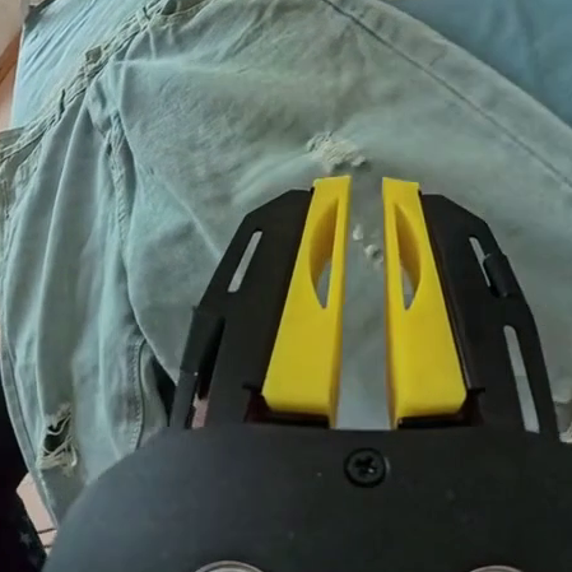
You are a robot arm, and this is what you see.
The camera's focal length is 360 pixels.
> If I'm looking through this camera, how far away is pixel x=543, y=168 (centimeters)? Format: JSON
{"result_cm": 22.2}
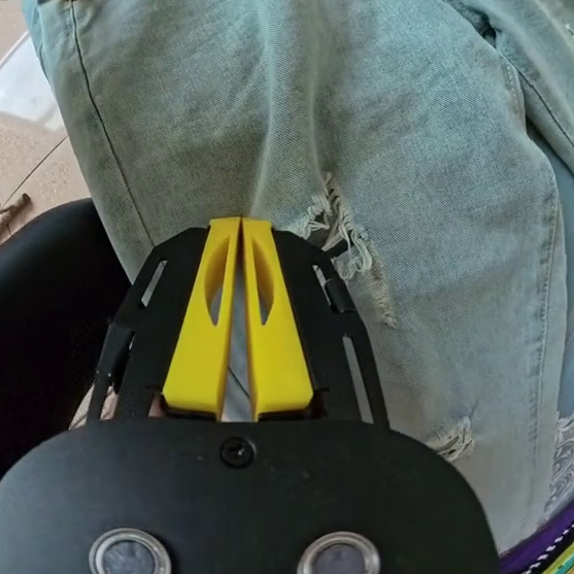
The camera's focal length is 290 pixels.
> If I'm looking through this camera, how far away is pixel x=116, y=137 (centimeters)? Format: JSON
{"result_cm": 19.5}
